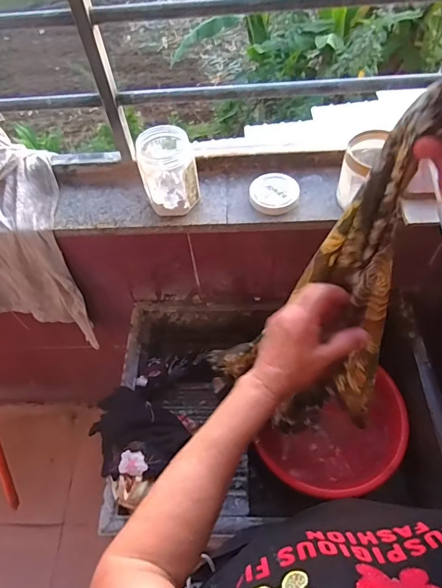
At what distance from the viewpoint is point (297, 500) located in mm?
859

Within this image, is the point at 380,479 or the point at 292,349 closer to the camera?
the point at 292,349

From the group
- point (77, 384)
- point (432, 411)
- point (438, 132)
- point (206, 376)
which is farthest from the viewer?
point (77, 384)

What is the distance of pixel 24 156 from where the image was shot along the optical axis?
0.78m

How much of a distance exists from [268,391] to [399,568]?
172 millimetres

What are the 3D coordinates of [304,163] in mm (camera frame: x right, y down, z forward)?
(153, -240, 758)

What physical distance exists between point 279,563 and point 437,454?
54.5cm

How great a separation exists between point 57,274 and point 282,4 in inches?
22.70

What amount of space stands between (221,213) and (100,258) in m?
0.26

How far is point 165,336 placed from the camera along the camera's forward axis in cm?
94.9

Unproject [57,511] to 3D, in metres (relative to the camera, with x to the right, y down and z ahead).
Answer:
(-0.520, 0.693, 1.314)

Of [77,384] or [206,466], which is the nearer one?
[206,466]

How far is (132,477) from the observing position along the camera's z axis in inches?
25.62

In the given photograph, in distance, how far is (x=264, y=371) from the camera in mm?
412

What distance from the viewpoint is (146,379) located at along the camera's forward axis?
0.79 metres

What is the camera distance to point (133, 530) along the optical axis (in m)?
0.35

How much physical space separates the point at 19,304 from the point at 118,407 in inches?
15.03

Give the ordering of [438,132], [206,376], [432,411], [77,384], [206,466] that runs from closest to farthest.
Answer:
[438,132], [206,466], [432,411], [206,376], [77,384]

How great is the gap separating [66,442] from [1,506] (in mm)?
257

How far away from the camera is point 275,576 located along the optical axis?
10.71 inches

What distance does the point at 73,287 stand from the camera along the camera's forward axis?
82.3 centimetres

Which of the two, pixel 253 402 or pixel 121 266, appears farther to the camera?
pixel 121 266

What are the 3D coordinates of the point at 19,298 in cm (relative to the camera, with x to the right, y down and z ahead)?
(-43.7, 1.0, 89.7)
